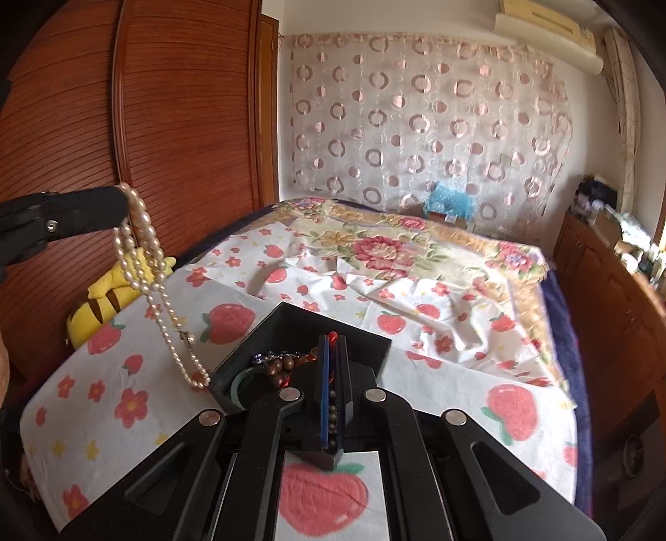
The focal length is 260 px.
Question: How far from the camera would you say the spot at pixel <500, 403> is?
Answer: The spot at pixel <500, 403> has a depth from the camera of 22.1 cm.

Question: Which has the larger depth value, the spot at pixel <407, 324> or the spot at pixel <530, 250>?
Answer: Out of the spot at pixel <407, 324> and the spot at pixel <530, 250>, the one further from the camera is the spot at pixel <530, 250>.

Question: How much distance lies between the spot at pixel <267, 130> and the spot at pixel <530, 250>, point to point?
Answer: Straight-line distance, the spot at pixel <267, 130> to the spot at pixel <530, 250>: 210.6 cm.

